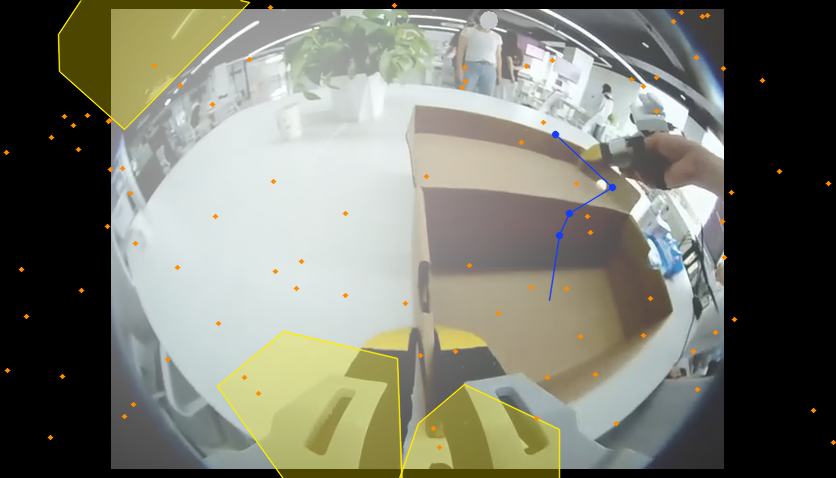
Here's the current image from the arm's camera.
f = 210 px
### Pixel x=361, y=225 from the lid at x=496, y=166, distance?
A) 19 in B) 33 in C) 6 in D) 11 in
C

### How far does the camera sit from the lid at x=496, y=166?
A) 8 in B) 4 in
A

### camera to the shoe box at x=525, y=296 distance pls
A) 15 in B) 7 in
B

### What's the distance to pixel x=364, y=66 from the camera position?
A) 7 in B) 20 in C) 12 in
C

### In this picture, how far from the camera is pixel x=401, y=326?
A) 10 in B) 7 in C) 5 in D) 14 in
B

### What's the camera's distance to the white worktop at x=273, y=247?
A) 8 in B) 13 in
A

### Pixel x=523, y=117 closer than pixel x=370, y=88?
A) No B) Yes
A

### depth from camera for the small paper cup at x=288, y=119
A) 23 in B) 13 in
B

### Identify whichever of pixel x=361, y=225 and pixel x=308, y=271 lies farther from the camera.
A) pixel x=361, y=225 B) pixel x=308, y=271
A

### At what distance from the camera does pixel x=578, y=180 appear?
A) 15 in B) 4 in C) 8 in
C

